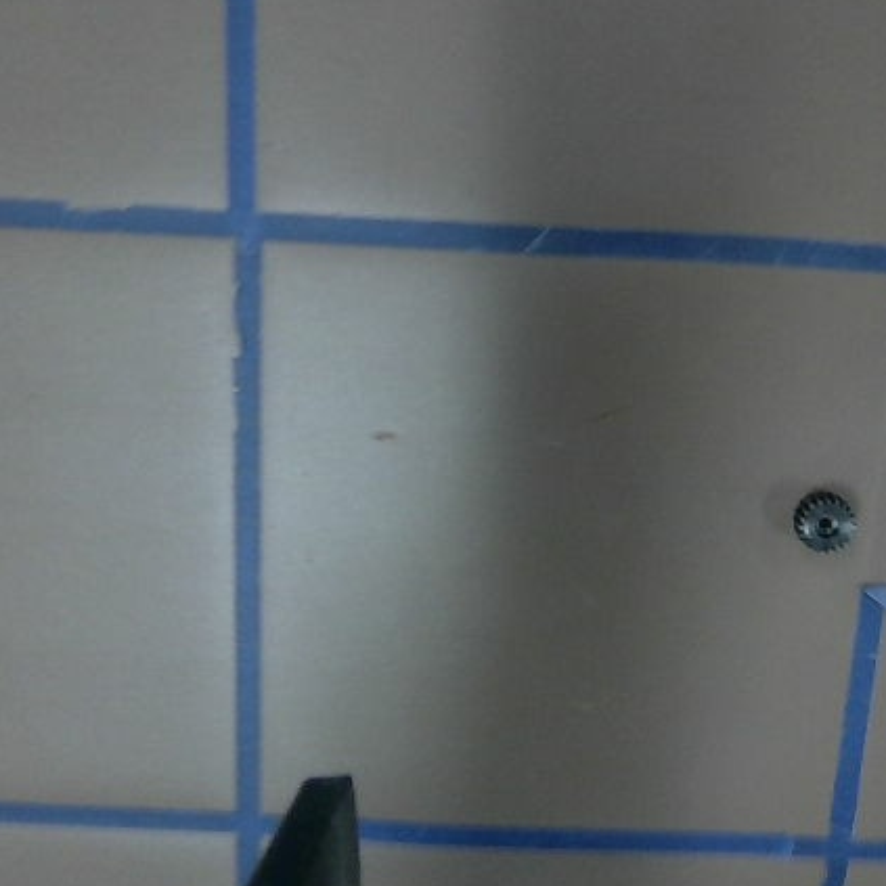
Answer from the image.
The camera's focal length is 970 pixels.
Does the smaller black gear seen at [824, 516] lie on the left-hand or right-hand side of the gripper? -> I'm going with right.
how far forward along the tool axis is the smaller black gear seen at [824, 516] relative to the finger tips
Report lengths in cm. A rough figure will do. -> Approx. 21 centimetres.
